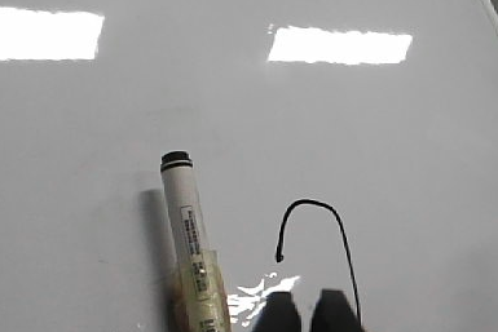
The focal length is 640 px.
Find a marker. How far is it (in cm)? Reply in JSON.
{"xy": [203, 290], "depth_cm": 27.6}
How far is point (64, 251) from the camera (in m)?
0.27
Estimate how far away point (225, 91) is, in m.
0.37
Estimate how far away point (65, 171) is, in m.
0.28
